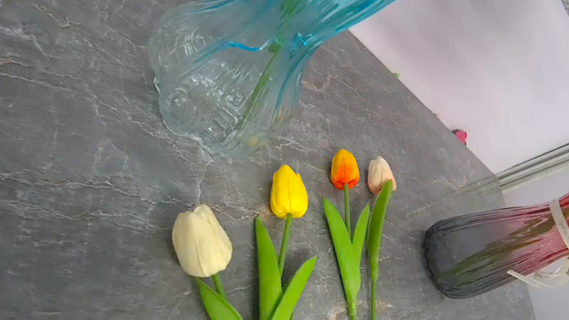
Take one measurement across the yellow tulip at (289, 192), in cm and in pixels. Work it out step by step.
Real size ~ 4.1 cm
Opposite edges: (289, 166), (289, 214)
Size in the image = 214 - 166 = 48 px
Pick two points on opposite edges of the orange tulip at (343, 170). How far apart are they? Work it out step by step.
Real size ~ 3.9 cm
Opposite edges: (340, 149), (346, 186)
Size in the image = sqrt((346 - 340)**2 + (186 - 149)**2) = 37 px
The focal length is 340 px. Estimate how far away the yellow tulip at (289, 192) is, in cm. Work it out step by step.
Distance = focal length * real size / size in the image = 340 * 4.1 / 48 = 29.0 cm
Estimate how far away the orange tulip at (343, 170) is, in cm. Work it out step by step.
Distance = focal length * real size / size in the image = 340 * 3.9 / 37 = 35.8 cm
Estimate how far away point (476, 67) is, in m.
0.660
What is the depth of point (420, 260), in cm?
46.7
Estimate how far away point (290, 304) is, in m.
0.268
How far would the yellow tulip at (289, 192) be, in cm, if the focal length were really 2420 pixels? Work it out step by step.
Distance = focal length * real size / size in the image = 2420 * 4.1 / 48 = 206.7 cm
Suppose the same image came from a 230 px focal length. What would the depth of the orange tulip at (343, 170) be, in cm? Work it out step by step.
Distance = focal length * real size / size in the image = 230 * 3.9 / 37 = 24.2 cm
